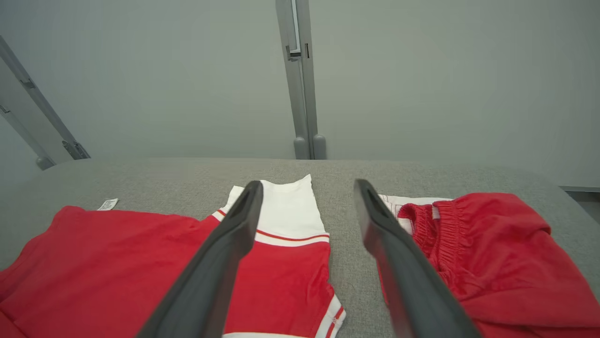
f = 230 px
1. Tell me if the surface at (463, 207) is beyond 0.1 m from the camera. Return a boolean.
true
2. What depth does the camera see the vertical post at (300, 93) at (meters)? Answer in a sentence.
Looking through the camera, the vertical post at (300, 93) is about 0.584 m away.
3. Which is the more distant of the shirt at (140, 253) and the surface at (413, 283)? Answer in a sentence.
Of the two, the shirt at (140, 253) and the surface at (413, 283), the farther is the shirt at (140, 253).
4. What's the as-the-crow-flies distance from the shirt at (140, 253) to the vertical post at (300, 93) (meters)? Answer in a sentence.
Measured point to point, the shirt at (140, 253) and the vertical post at (300, 93) are 0.468 m apart.
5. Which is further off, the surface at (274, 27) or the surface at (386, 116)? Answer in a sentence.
Of the surface at (274, 27) and the surface at (386, 116), the one farther from the camera is the surface at (386, 116).
